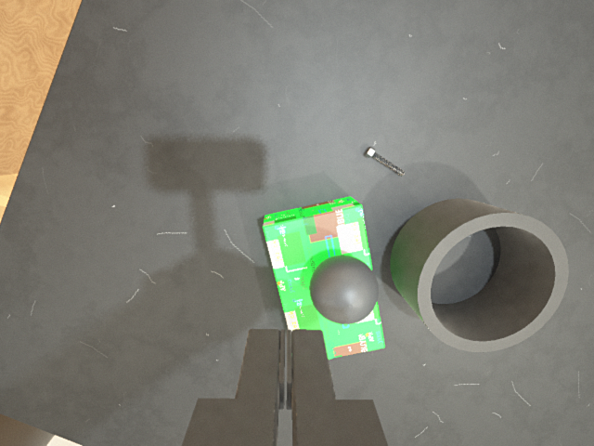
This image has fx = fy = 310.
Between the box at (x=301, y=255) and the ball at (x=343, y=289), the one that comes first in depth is the ball.
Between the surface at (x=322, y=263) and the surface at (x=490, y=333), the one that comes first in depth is the surface at (x=322, y=263).
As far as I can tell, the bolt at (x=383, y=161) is 21.6 cm from the camera.
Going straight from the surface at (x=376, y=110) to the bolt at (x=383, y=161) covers 3.4 cm.
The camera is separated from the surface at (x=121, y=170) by 21.1 cm.
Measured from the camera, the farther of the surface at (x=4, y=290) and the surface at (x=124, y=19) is the surface at (x=4, y=290).
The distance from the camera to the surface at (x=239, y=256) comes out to 23.1 cm.
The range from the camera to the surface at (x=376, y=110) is 21.1 cm.
